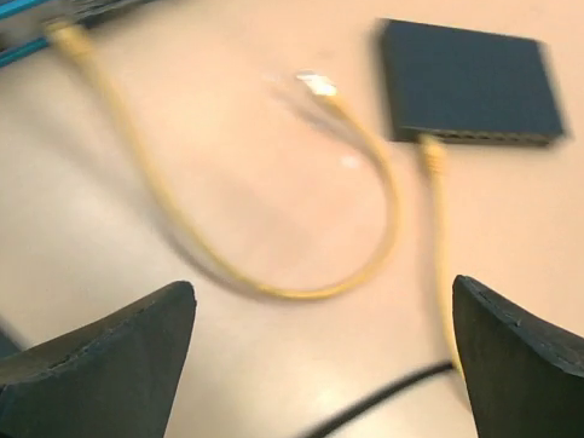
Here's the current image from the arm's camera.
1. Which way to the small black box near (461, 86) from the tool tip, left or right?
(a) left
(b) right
b
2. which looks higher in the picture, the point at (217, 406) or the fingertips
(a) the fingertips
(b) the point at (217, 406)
a
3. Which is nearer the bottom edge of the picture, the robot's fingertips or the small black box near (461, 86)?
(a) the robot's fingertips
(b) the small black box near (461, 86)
a
